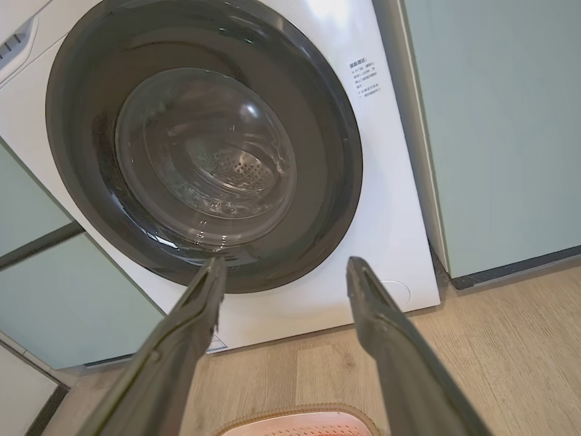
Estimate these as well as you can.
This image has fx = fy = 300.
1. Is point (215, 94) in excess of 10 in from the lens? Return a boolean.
True
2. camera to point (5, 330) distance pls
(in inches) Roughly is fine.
32 in.
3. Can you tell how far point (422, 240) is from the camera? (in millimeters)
557 mm.
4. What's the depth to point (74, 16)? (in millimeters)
380 mm.
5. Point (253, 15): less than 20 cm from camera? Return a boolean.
False
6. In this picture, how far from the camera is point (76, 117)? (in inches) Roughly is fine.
17 in.
